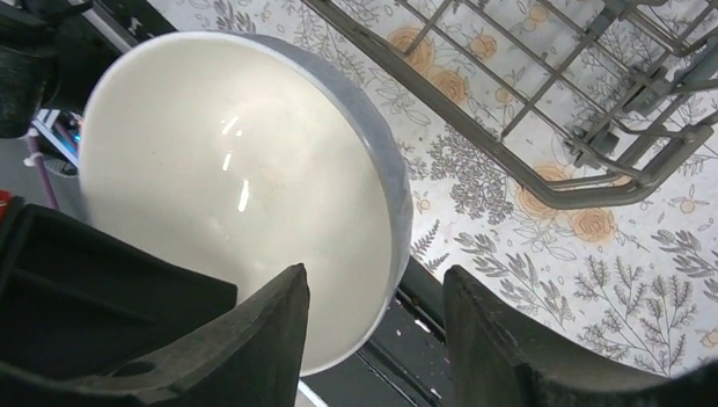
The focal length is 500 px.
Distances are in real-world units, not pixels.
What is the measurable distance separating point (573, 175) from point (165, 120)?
29.1 cm

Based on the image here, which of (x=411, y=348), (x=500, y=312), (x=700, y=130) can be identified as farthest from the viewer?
(x=411, y=348)

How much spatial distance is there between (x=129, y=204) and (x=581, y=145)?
0.978 ft

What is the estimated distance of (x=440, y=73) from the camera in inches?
14.93

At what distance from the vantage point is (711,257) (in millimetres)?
344

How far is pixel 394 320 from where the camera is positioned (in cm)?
41.8

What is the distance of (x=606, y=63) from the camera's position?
34.6cm

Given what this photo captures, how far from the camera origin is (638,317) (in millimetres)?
363

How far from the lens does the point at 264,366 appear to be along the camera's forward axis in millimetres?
94

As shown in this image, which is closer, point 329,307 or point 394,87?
point 329,307

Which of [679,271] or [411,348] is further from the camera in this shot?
[411,348]

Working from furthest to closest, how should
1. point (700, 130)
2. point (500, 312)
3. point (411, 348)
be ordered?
point (411, 348) → point (700, 130) → point (500, 312)

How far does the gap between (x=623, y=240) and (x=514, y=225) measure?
0.078 meters

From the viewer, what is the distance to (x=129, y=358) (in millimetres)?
168

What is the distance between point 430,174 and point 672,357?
0.745 feet

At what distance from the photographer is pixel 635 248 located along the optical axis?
35.8cm

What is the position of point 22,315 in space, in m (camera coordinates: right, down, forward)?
(-0.103, 0.034, 0.155)

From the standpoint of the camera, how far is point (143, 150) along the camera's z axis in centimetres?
18.7

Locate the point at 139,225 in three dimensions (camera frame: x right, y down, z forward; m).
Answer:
(-0.085, 0.009, 0.196)

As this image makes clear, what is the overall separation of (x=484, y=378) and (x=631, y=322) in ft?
1.100

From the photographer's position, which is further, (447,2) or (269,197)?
(447,2)

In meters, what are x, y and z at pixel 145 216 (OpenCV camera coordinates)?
(-0.083, 0.005, 0.198)

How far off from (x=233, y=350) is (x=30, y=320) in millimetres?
109
